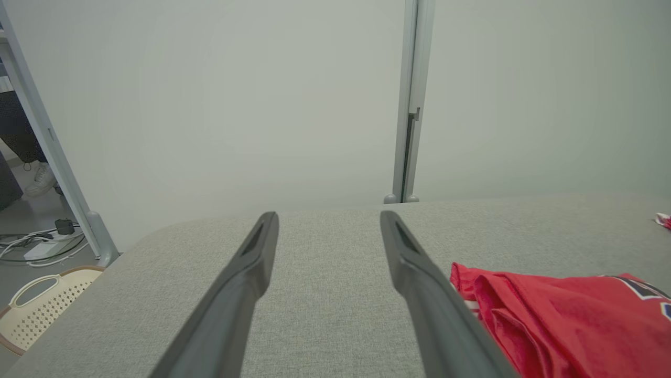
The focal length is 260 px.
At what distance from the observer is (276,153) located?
75.1cm

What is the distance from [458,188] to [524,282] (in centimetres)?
64.4

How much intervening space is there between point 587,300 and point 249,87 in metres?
0.744

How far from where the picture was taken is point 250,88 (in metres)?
0.671

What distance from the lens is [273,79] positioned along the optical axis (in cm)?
66.4

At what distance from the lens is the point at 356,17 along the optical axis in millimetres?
613

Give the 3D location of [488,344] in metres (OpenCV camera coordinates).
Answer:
(0.033, 0.031, 0.055)

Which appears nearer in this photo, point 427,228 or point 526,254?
point 526,254

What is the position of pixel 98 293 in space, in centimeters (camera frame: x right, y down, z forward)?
(-31.1, 12.1, 32.1)

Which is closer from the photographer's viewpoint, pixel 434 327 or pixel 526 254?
pixel 434 327

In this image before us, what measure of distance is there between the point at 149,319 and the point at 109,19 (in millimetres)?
728

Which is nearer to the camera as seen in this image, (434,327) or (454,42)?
(434,327)

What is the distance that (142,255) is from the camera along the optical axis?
0.393m

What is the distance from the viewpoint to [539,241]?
0.354 m

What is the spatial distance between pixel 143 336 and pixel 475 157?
2.770 ft

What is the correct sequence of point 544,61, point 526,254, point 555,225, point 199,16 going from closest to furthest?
point 526,254, point 555,225, point 199,16, point 544,61

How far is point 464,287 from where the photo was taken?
25.7 cm

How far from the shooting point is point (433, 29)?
0.620 metres

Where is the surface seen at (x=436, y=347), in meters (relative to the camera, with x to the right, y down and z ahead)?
(0.024, 0.035, 0.060)

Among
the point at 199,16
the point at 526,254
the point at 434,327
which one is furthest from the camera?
the point at 199,16

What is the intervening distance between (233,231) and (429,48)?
2.071 ft

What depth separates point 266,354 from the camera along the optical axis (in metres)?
0.229

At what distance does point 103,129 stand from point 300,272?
2.522 ft
